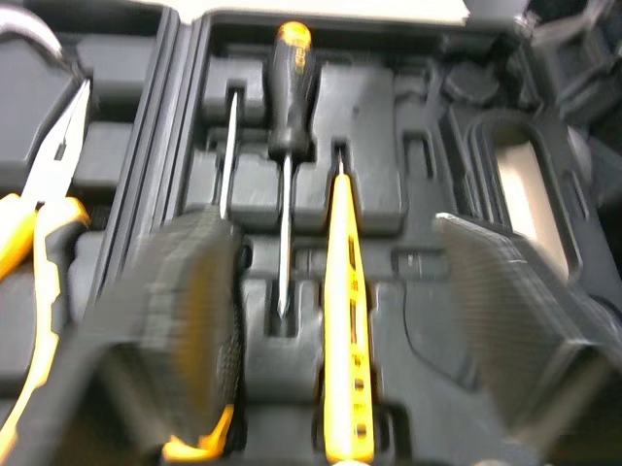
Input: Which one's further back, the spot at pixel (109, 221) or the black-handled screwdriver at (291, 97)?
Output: black-handled screwdriver at (291, 97)
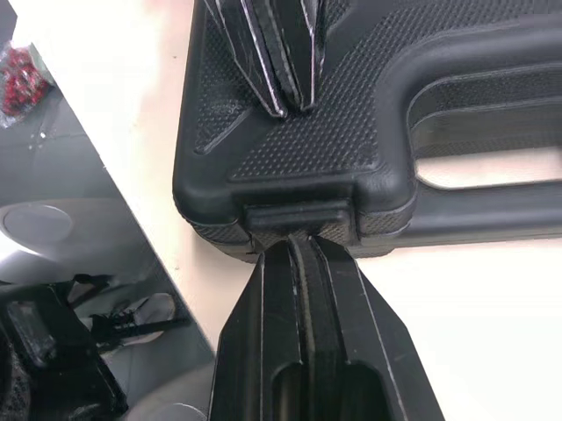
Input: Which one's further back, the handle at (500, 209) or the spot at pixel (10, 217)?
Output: spot at pixel (10, 217)
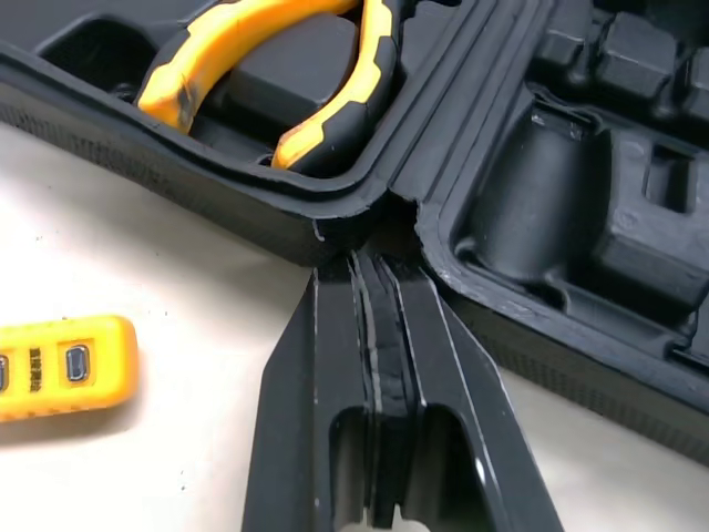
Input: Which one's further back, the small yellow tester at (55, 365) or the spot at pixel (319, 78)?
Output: spot at pixel (319, 78)
